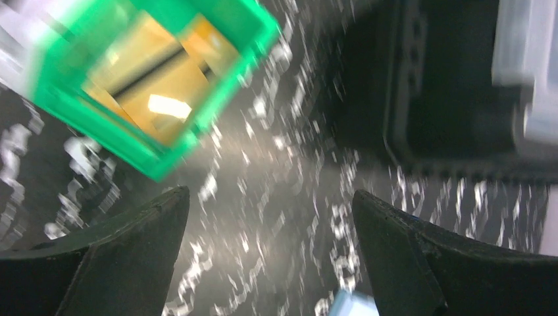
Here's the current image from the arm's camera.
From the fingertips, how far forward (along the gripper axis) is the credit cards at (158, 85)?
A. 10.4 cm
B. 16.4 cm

B. 16.4 cm

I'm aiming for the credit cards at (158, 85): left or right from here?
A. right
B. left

B. left

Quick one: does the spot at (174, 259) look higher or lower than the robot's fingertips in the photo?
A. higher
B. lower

B. lower

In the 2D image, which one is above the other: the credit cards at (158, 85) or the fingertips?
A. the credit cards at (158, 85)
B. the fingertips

A. the credit cards at (158, 85)

